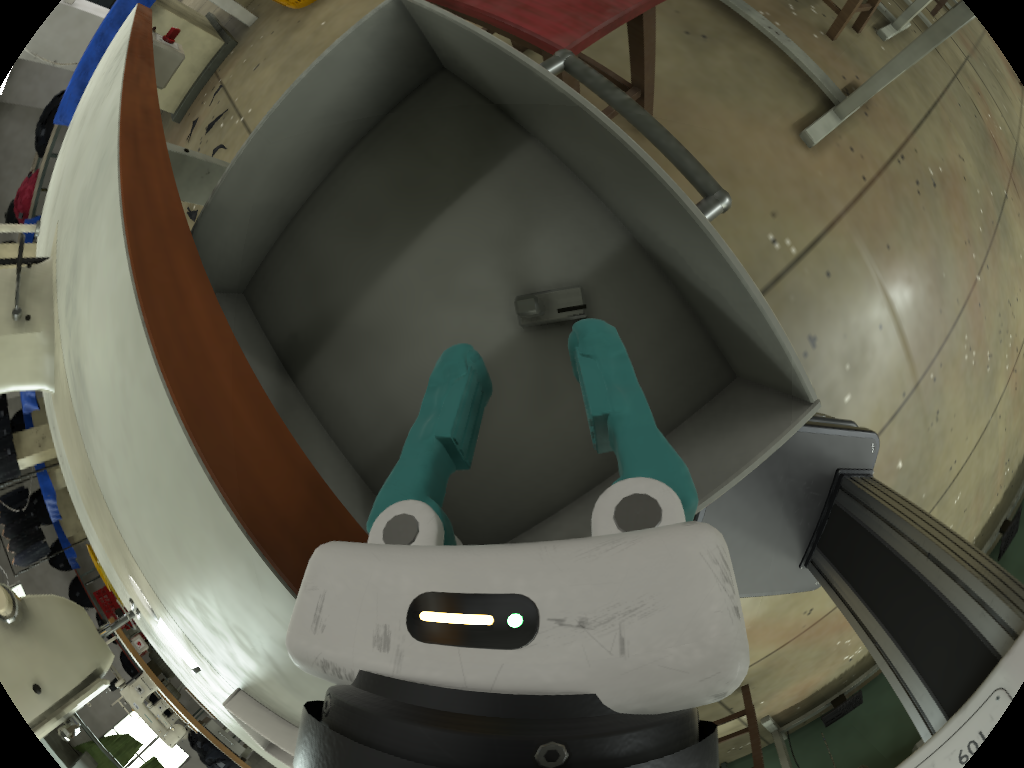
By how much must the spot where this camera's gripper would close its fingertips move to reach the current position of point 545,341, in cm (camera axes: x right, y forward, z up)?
(1.1, 5.3, 1.3)

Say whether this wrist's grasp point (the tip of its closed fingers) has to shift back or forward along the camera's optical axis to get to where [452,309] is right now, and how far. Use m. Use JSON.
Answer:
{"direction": "forward", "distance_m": 0.059}

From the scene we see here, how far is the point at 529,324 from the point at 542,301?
0.048 feet

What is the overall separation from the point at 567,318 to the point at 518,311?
34mm

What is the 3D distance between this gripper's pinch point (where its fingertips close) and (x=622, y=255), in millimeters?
83

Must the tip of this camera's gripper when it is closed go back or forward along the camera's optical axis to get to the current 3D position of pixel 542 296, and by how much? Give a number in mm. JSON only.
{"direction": "forward", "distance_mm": 47}

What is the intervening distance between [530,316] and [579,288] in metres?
0.029

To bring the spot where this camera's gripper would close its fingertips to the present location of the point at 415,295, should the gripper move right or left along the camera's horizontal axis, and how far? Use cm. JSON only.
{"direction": "left", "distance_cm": 5.8}

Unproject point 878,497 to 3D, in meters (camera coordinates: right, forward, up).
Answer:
(0.656, 0.372, -0.203)

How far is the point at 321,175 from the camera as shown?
0.588 ft

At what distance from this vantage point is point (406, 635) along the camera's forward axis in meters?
0.040

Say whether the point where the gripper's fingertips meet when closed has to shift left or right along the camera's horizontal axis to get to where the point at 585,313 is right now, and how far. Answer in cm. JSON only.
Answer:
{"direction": "right", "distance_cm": 3.0}

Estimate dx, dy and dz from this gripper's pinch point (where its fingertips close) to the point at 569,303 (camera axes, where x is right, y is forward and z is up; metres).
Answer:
(0.022, 0.045, 0.030)

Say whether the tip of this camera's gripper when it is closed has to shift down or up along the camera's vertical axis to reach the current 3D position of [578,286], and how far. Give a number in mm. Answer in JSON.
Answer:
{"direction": "up", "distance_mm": 39}

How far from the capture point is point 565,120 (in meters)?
0.111

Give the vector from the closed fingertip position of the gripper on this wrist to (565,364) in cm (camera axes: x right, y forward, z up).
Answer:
(2.1, 5.3, 0.1)

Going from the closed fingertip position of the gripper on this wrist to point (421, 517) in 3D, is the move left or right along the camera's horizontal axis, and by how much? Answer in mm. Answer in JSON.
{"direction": "left", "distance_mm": 26}

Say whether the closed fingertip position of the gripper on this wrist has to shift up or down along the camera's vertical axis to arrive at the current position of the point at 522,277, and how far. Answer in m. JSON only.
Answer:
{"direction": "up", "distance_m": 0.045}

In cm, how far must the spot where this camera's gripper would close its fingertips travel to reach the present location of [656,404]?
8.4

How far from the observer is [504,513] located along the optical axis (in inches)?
7.66
